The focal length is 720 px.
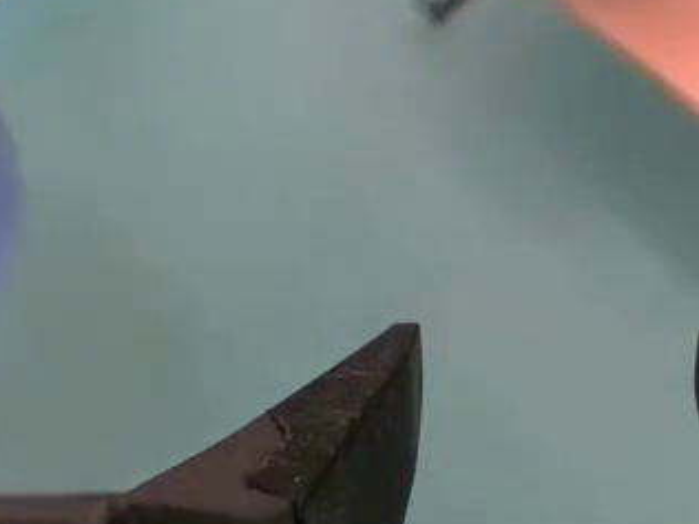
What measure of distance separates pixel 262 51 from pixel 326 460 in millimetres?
466

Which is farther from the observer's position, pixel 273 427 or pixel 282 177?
pixel 282 177

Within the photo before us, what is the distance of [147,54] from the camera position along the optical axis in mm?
525

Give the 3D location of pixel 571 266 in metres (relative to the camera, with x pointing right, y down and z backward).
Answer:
(0.134, 0.003, -0.414)

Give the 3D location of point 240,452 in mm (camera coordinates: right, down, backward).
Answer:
(-10, 18, -71)

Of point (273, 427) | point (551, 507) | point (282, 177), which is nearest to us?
point (273, 427)

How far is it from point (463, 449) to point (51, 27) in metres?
0.41

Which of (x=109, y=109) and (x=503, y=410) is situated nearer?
(x=503, y=410)

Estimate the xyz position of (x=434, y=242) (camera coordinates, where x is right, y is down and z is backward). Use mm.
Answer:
(54, -12, -442)

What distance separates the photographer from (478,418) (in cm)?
41.2

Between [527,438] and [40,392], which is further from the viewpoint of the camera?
[40,392]

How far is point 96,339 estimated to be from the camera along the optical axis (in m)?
0.49

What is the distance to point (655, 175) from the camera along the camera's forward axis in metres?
0.41

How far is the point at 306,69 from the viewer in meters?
0.49

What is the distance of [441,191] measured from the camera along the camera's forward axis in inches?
17.61

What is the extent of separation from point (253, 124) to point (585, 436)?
292 millimetres

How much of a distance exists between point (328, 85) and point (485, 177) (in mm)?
126

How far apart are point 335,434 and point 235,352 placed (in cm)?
40.0

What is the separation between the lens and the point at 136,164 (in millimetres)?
510

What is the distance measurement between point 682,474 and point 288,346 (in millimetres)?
244

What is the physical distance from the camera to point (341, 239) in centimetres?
45.9

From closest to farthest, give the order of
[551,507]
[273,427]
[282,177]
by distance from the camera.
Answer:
[273,427] < [551,507] < [282,177]

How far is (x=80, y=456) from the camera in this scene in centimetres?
47.9
